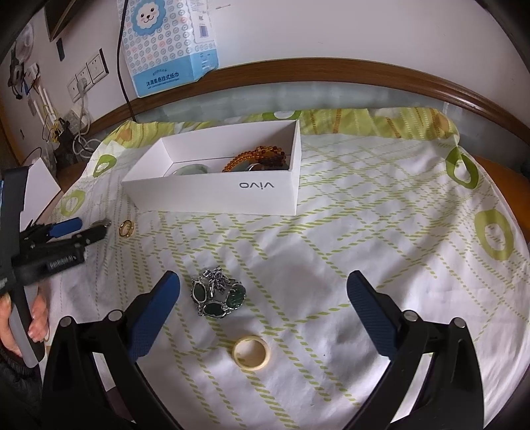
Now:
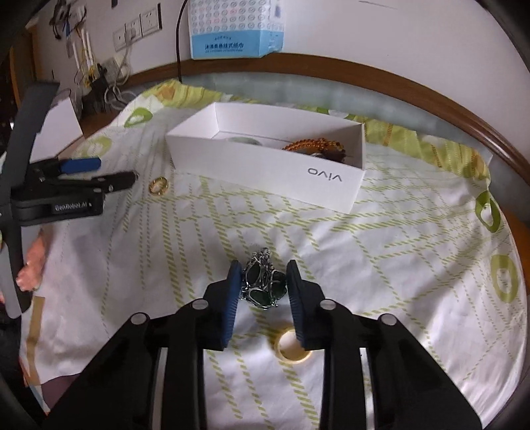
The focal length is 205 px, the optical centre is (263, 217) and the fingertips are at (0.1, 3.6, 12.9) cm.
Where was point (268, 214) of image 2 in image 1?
[217, 234]
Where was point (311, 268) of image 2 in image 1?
[260, 277]
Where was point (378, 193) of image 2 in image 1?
[328, 184]
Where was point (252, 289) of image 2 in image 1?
[206, 304]
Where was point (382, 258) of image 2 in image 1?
[336, 252]
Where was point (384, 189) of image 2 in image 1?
[335, 179]
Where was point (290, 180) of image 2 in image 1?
[229, 198]
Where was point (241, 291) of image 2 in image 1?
[198, 310]
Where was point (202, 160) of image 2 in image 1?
[157, 197]
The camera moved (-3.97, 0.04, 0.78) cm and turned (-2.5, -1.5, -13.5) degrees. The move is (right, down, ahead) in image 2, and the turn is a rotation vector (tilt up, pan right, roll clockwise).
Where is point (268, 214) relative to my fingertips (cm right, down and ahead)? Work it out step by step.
In image 1: (217, 234)
Lens distortion: small
Without the rotation = (217, 234) rotated by (2.5, 1.5, 13.5) degrees = (221, 215)
Shift in x = 221 - 268 = -47 px
Pixels from centre = 221 - 263 = -42 px
Depth = (focal length * move right - pixels from centre * move ahead) / shift = (205 * (-3.97) - (-42) * 0.78) / (-47) = (-813.85 - (-32.76)) / (-47) = -781.09 / (-47) = 16.6 cm
Right of the camera = (x - centre x) * depth / focal length = (268 - 263) * 16.6 / 205 = 0.4 cm
Down from the camera = (y - centre y) * depth / focal length = (214 - 217) * 16.6 / 205 = -0.2 cm
Offset = (right, down, depth) - fingertips = (0.4, -0.2, 16.6) - (0.1, 3.6, 12.9) = (0.3, -3.8, 3.7) cm
If I closed now, would that point be between the fingertips? no
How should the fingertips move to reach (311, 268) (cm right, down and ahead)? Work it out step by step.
In image 1: (260, 277)
Lens distortion: small
Without the rotation = (260, 277) rotated by (2.5, 1.5, 13.5) degrees = (253, 266)
Shift in x = 253 - 311 = -58 px
Pixels from centre = 253 - 263 = -10 px
Depth = (focal length * move right - pixels from centre * move ahead) / shift = (205 * (-3.97) - (-10) * 0.78) / (-58) = (-813.85 - (-7.8)) / (-58) = -806.05 / (-58) = 13.9 cm
Right of the camera ~ 3.4 cm
Down from the camera ~ 3.7 cm
Offset = (right, down, depth) - fingertips = (3.4, 3.7, 13.9) - (0.1, 3.6, 12.9) = (3.3, 0.1, 1.0) cm
If I closed now, would that point be between the fingertips? maybe
